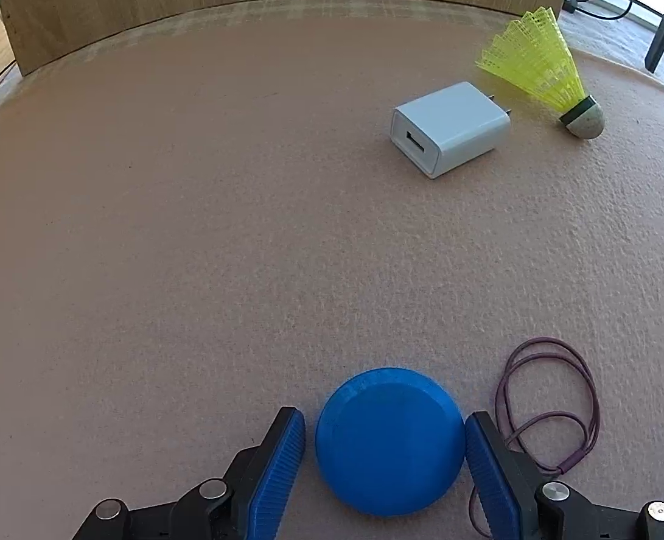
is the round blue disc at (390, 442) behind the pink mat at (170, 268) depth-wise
no
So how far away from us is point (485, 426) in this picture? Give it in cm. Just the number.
9.8
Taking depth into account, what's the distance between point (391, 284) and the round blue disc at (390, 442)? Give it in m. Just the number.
0.062
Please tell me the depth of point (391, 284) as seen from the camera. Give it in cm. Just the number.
14.5
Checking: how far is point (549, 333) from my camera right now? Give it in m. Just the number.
0.133
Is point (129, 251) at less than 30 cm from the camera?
yes
